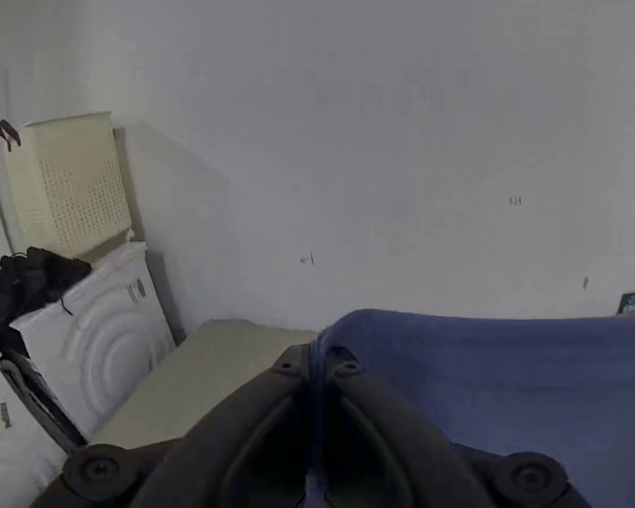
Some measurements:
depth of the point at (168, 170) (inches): 39.1
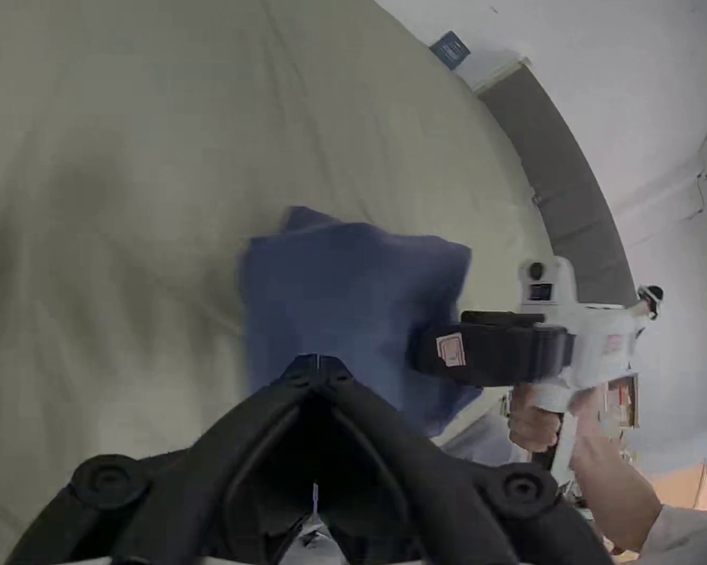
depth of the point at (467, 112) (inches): 32.1
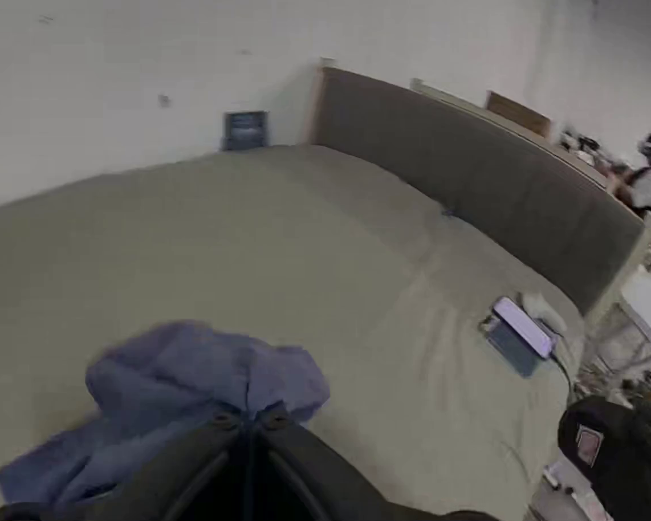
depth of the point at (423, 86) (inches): 66.1
